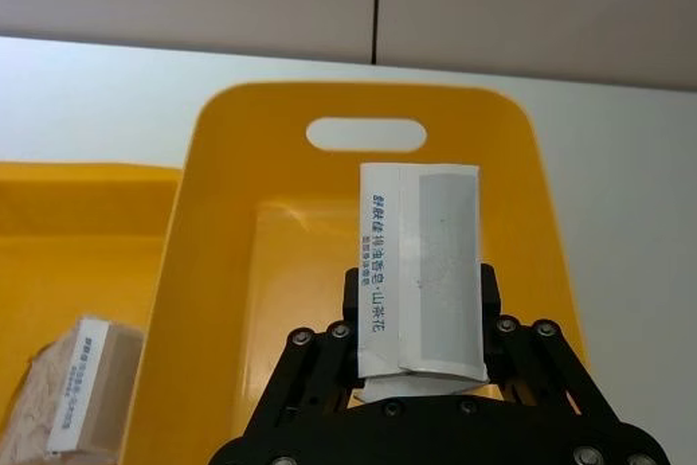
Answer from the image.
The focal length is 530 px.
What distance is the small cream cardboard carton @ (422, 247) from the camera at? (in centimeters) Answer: It's 15.2 cm away.
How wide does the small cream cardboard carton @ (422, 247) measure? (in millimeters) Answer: 35 mm
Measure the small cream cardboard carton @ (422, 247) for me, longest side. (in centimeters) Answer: My estimate is 6.1 cm.
